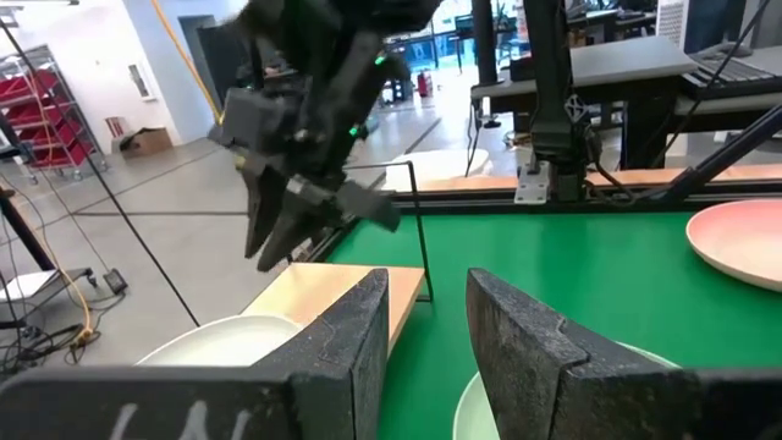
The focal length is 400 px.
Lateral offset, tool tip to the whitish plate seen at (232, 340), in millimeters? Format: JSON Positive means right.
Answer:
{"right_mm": -161}
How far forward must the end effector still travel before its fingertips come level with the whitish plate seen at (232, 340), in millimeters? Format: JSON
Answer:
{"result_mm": 211}
